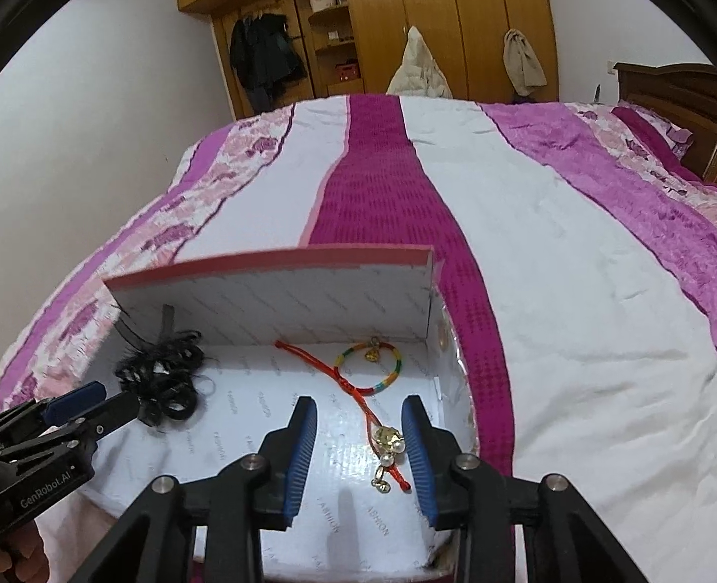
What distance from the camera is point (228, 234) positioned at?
415mm

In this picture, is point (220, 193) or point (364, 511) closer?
point (364, 511)

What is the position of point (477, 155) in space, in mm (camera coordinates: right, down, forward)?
(263, -310, 604)

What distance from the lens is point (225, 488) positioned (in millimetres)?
59

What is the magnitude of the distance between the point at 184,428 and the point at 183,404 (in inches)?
0.71

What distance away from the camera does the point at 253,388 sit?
20.1cm

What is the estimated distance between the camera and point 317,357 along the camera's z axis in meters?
0.216

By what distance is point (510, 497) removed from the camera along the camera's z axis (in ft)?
0.200

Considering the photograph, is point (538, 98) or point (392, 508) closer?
point (392, 508)

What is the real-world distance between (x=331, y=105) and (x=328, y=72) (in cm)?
186.2

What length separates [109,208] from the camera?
1.334 metres

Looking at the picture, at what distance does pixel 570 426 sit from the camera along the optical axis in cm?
13.7

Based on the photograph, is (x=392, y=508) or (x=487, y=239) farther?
(x=487, y=239)

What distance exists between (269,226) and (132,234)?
42.1 cm

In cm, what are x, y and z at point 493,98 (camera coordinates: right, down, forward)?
(102.5, -152.9, 187.3)

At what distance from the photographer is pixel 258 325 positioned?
22.4cm

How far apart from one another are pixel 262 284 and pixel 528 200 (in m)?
0.385
